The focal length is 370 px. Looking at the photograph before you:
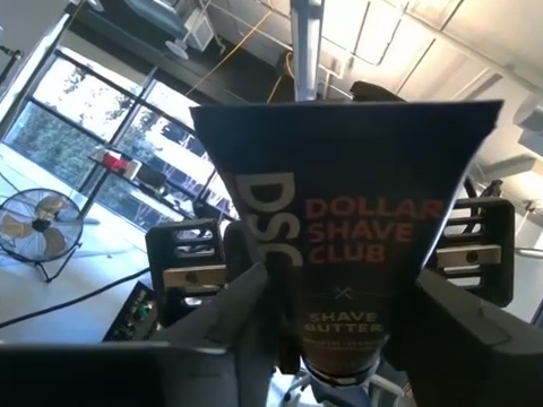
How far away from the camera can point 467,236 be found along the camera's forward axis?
181mm

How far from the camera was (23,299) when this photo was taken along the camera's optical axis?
2496 mm

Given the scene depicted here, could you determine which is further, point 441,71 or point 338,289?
point 441,71

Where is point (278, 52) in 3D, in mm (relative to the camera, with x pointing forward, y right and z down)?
(4353, 95, -1788)

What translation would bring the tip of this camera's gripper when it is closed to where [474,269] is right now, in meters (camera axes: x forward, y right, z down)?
(0.075, 0.087, 0.015)

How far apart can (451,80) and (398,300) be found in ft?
11.92

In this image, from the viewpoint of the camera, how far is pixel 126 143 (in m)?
4.58

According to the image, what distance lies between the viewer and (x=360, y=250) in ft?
0.24

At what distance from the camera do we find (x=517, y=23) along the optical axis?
228.5cm

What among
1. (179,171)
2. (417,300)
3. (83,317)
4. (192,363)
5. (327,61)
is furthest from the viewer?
(179,171)

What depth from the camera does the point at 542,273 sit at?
3664 millimetres

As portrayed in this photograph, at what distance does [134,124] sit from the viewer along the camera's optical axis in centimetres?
459.5

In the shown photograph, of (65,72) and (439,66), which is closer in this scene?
(439,66)

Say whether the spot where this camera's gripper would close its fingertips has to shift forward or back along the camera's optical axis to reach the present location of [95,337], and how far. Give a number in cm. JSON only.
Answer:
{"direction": "forward", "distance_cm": 235.1}

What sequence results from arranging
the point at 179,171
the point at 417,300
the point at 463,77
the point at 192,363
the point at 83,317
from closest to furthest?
1. the point at 192,363
2. the point at 417,300
3. the point at 83,317
4. the point at 463,77
5. the point at 179,171

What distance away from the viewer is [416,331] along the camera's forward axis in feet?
0.26

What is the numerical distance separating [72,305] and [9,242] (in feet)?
2.23

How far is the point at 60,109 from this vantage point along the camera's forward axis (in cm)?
464.0

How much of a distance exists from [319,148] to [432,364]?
0.05 metres

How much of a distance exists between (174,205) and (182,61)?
1.83 m

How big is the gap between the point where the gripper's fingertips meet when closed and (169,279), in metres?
0.11

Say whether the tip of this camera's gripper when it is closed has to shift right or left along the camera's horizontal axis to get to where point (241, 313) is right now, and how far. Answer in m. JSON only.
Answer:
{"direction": "left", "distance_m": 0.026}

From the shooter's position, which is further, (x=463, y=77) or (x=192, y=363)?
(x=463, y=77)

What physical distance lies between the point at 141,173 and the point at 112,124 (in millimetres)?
858

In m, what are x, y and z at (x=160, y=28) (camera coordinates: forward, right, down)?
(4.723, -1.382, -2.188)

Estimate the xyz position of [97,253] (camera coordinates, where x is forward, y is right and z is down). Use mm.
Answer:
(3828, -1730, 506)

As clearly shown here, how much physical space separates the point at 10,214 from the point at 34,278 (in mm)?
521
